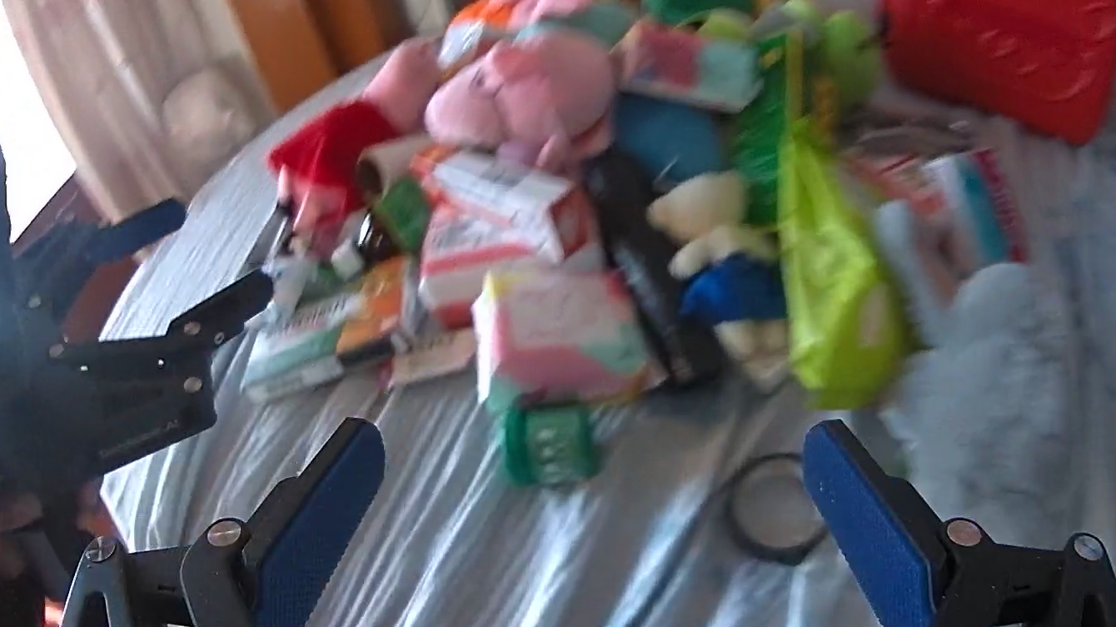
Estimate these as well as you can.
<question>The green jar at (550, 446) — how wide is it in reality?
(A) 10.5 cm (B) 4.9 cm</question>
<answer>B</answer>
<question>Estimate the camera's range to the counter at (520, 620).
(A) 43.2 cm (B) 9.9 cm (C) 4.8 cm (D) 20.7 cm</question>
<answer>D</answer>
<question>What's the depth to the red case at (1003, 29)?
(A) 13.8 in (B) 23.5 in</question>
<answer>A</answer>
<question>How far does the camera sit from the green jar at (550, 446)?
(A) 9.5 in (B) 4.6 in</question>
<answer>A</answer>
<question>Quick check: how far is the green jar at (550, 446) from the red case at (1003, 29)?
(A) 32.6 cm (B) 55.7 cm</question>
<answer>B</answer>
